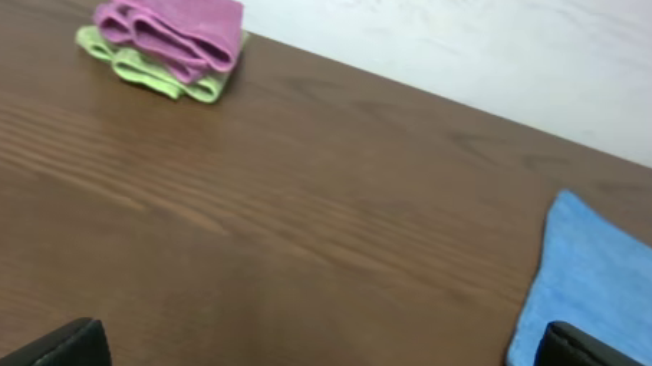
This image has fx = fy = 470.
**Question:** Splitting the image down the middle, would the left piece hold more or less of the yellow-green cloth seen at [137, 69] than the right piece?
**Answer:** More

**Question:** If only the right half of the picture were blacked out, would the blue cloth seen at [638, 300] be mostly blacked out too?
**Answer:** Yes

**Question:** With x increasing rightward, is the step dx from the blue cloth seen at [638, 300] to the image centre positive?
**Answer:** No

